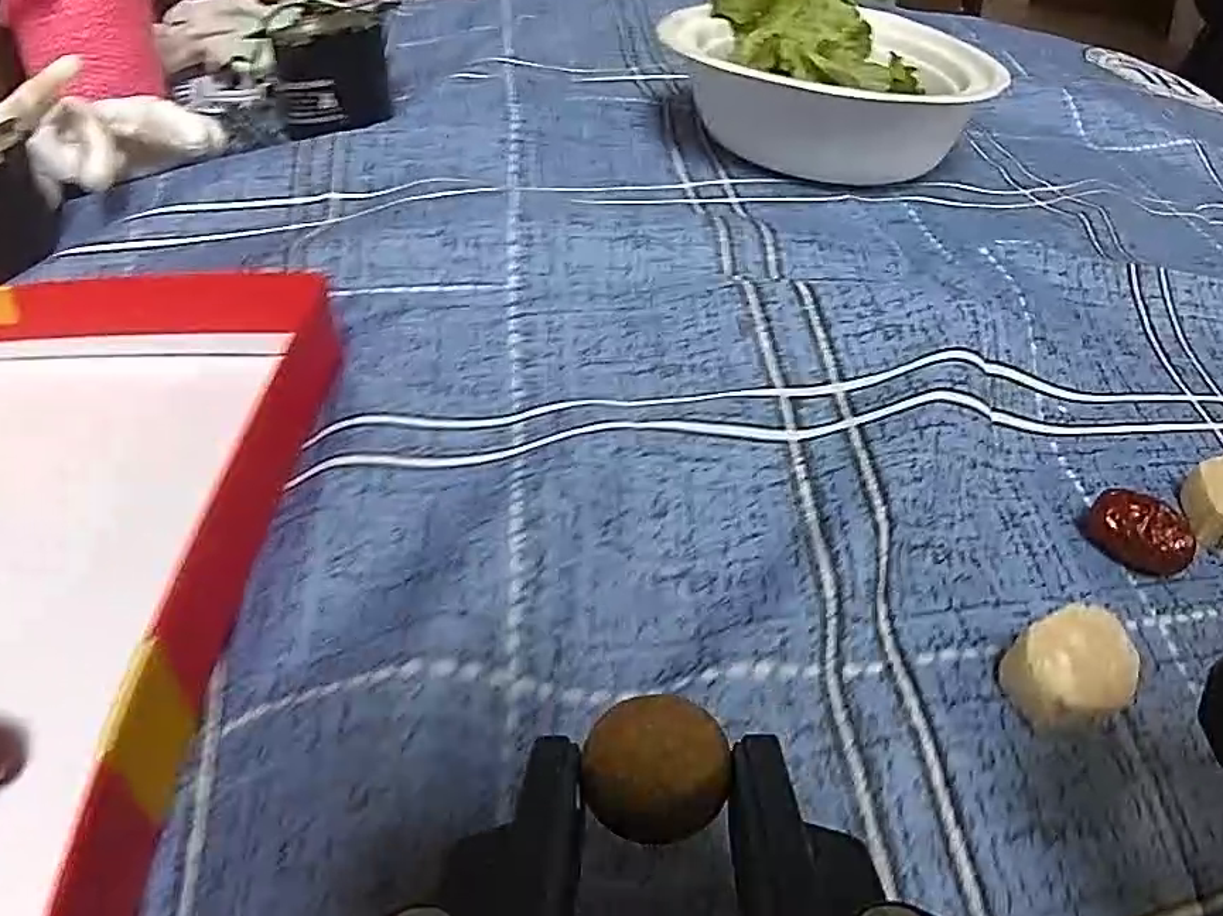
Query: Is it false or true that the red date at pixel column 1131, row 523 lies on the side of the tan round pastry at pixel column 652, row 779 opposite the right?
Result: false
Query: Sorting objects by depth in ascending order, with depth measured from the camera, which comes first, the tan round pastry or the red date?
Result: the tan round pastry
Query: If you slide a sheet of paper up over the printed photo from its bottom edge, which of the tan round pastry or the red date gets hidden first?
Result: the tan round pastry
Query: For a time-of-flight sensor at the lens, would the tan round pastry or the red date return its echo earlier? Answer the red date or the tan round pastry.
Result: the tan round pastry
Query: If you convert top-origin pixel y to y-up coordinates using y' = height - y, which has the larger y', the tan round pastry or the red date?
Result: the red date
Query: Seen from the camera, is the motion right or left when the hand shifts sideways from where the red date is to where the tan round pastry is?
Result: left
